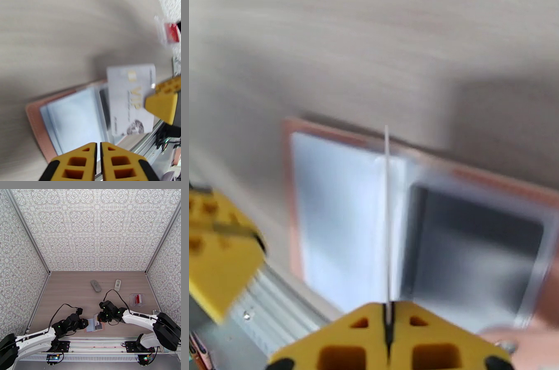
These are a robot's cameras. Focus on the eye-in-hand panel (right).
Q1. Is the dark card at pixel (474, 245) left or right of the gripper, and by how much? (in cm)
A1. 3 cm to the right

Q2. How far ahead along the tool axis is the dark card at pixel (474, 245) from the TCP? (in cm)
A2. 4 cm

